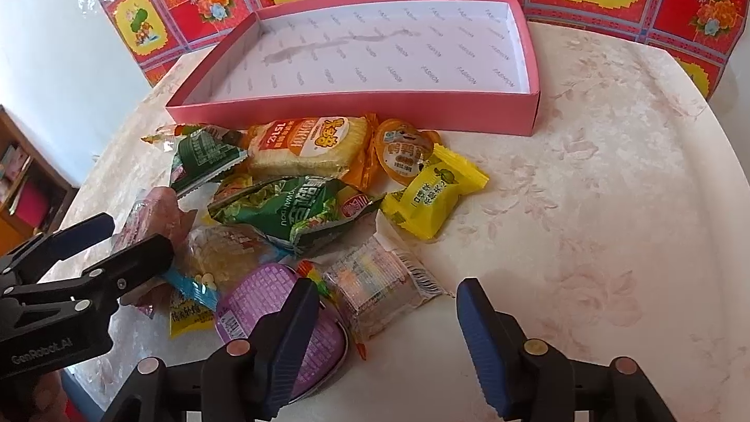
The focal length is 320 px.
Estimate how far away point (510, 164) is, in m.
0.167
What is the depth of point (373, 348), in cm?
12.6
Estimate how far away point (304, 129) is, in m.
0.176
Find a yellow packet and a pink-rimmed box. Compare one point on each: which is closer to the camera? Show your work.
Yellow packet: pixel (447, 175), depth ~ 14.9 cm
Pink-rimmed box: pixel (439, 57), depth ~ 23.1 cm
Depths: 14.9 < 23.1
Closer: yellow packet
